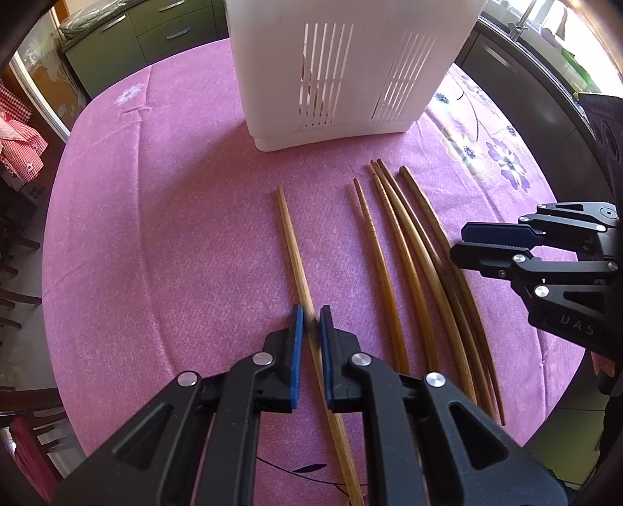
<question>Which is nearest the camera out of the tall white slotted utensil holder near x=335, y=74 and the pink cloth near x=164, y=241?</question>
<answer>The tall white slotted utensil holder.</answer>
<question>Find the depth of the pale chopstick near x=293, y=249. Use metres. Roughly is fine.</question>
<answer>0.14m.</answer>
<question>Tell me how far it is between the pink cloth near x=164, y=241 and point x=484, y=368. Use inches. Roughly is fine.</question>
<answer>9in.</answer>
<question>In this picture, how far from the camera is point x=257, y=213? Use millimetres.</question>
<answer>144mm.</answer>
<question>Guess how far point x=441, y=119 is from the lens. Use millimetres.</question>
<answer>187mm.</answer>
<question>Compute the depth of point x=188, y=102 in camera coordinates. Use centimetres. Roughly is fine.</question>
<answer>17cm.</answer>
